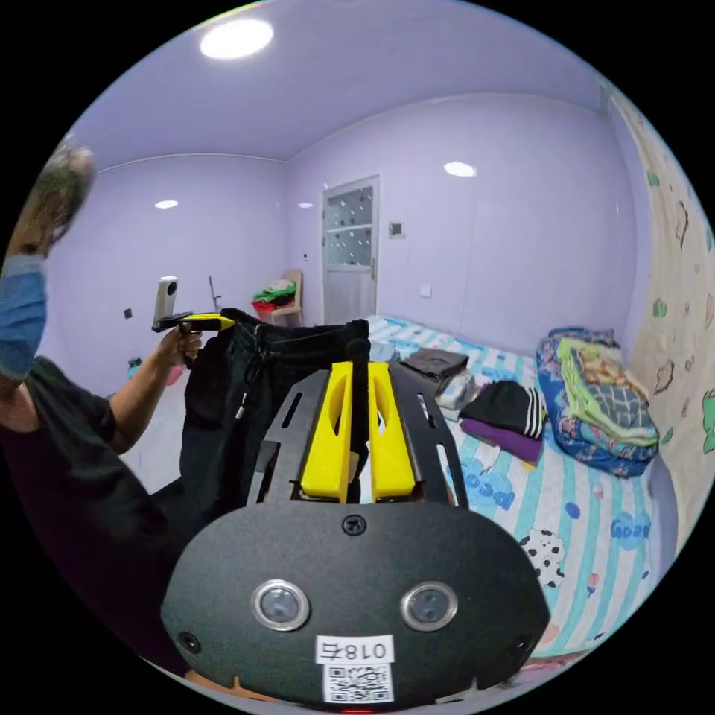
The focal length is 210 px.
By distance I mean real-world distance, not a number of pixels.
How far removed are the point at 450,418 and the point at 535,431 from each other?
0.290 metres

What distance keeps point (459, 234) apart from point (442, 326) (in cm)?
65.3

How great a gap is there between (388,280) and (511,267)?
36.33 inches

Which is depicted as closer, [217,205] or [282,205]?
[217,205]

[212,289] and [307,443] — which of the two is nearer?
[307,443]

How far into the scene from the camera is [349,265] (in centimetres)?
182.6

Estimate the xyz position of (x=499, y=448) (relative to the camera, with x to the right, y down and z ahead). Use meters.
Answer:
(0.431, 0.257, 0.545)

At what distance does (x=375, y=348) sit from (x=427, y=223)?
39.44 inches

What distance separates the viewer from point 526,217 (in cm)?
82.8

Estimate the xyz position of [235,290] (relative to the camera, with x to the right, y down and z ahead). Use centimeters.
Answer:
(-137.1, -82.0, 200.1)

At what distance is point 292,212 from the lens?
6.647ft

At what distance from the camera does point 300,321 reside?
7.973 ft

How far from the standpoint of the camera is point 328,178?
156.4cm

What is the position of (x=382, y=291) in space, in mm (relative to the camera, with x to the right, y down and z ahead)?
(180, -613, 1683)

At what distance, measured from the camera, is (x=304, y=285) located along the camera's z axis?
2.295 meters

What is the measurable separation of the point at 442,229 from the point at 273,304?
1.784 meters

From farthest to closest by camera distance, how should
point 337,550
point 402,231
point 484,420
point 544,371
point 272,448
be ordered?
point 402,231 → point 544,371 → point 484,420 → point 272,448 → point 337,550

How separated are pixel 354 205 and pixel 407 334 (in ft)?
4.084

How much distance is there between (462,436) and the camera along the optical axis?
0.611 metres

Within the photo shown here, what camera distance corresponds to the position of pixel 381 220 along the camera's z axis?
1.438 m

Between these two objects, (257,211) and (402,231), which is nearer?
(402,231)

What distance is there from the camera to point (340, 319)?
7.028 ft

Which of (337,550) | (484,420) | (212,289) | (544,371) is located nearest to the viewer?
(337,550)
